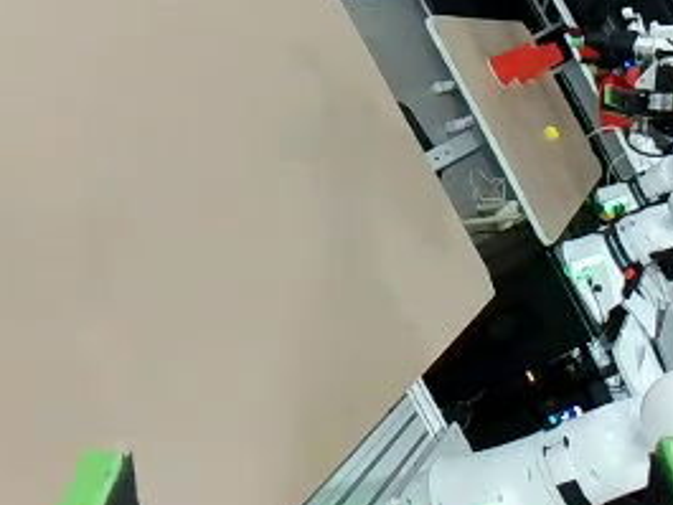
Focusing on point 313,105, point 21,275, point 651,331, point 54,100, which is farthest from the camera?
point 651,331

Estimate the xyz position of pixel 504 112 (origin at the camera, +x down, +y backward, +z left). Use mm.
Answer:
(-370, -2395, -443)

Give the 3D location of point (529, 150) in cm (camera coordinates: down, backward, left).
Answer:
(-27.1, -241.6, -51.5)

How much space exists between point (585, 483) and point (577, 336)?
1.236 m

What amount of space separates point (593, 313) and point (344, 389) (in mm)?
1560

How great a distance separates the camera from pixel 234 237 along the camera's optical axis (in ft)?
2.443

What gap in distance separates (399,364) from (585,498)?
316 millimetres

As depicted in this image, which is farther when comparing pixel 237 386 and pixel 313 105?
pixel 313 105

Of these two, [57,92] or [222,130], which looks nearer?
[57,92]

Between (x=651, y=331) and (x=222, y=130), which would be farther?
(x=651, y=331)

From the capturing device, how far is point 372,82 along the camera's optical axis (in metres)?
1.188

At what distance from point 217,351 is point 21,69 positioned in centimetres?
24.3

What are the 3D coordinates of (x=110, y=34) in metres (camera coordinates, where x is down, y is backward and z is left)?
(-0.175, -0.720, 0.185)

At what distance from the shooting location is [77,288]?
0.566 meters

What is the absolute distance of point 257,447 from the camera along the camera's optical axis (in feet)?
2.132

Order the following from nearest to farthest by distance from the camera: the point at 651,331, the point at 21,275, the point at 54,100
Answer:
the point at 21,275 < the point at 54,100 < the point at 651,331

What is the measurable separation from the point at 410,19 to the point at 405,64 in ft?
1.332

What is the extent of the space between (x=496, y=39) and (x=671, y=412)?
201.3 centimetres

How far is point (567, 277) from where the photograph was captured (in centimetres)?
217.4

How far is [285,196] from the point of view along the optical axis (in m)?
0.854

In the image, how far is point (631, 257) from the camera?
2.391 metres

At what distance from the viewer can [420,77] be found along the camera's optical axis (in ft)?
13.233

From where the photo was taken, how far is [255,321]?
2.359 feet
